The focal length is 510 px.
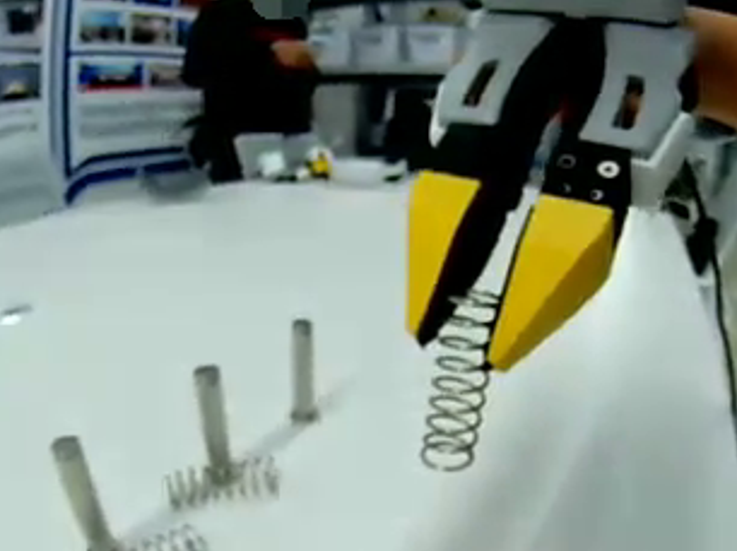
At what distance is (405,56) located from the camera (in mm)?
2493

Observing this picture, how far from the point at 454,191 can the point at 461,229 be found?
0.012 m

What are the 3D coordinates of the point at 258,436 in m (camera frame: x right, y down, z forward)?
(-0.060, 0.086, 0.262)

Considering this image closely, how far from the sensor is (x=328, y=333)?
403mm

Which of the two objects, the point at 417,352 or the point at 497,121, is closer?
the point at 497,121

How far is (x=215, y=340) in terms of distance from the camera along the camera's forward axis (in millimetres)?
377

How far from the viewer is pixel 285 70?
1.589 meters

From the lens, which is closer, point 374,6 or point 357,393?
point 357,393

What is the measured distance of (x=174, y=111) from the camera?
8.033 feet

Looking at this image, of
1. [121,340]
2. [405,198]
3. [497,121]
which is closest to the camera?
[497,121]

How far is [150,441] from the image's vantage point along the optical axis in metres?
0.248

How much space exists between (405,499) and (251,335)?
212 mm

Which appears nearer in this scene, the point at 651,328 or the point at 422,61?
the point at 651,328

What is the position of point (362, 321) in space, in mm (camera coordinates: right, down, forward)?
(-5, 38, 428)

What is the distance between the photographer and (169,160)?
249.2 cm

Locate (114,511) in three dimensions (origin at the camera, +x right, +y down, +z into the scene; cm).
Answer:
(-11.6, 10.4, 19.3)

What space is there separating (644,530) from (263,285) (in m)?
0.411

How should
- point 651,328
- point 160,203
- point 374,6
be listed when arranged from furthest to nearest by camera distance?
1. point 374,6
2. point 160,203
3. point 651,328

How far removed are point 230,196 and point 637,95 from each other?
3.540ft

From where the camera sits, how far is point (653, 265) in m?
0.708

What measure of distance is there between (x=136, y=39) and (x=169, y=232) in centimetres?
194.2

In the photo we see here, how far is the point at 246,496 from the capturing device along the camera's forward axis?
0.215 meters

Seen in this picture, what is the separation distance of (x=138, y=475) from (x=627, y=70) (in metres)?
0.268
